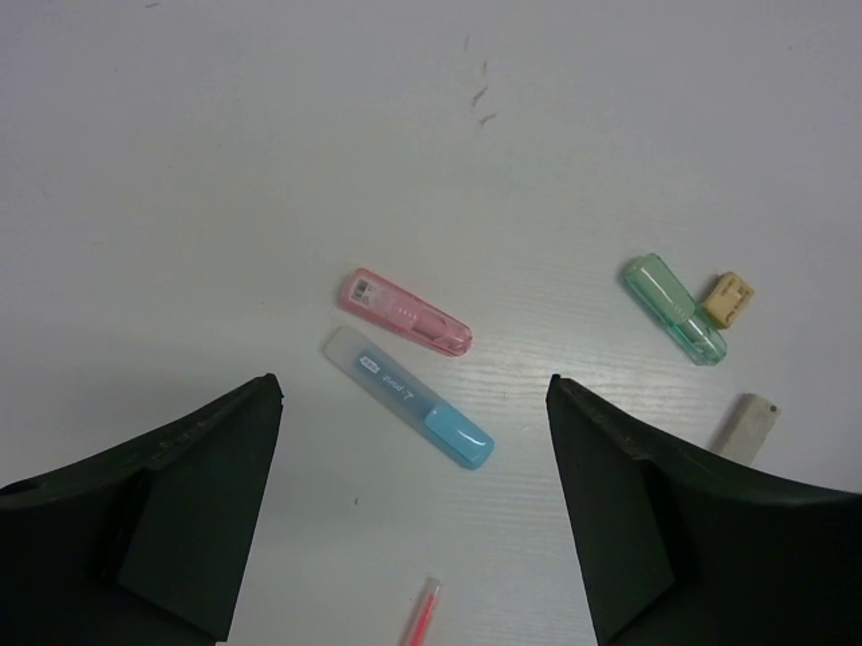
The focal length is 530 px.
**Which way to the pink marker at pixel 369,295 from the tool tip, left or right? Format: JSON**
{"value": "left"}

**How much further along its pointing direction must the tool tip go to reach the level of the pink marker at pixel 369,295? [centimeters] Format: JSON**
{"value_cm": 13.8}

